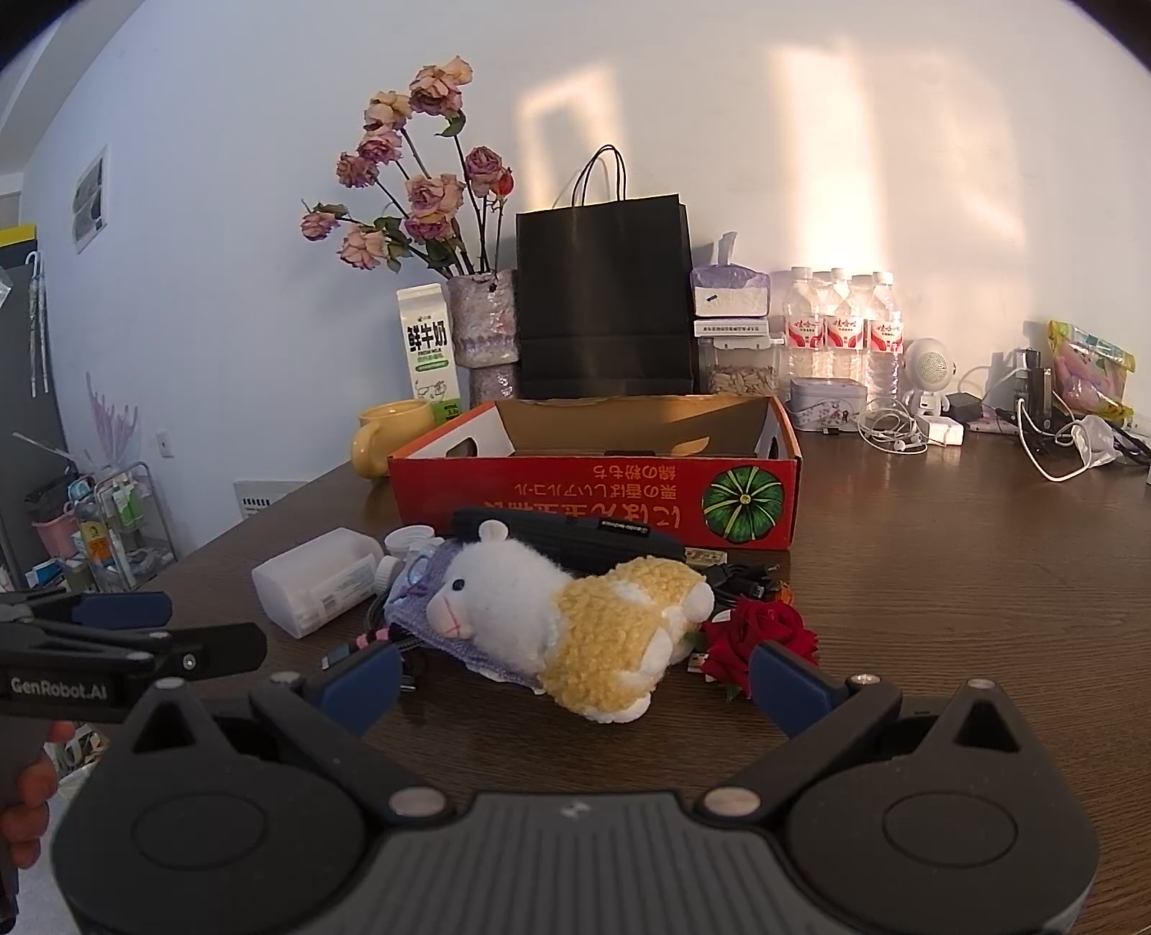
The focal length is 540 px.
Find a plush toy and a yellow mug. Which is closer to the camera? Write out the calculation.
Plush toy: at (597, 641), depth ≈ 21.9 cm
Yellow mug: at (389, 426), depth ≈ 60.2 cm
Compare the depths: 21.9 < 60.2
Answer: plush toy
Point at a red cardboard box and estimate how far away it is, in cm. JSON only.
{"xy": [705, 469], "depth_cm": 36.3}
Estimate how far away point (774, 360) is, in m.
0.67
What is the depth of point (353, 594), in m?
0.34
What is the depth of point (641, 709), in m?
0.23
